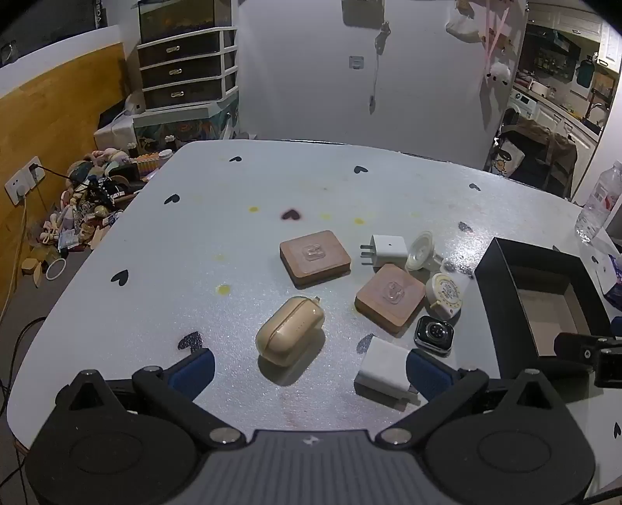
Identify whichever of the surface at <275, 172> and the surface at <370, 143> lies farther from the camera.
the surface at <370, 143>
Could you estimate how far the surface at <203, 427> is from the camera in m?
approx. 0.062 m
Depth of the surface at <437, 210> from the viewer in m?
approx. 0.453 m
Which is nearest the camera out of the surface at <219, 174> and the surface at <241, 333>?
the surface at <241, 333>
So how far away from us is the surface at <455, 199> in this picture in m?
approx. 0.482 m
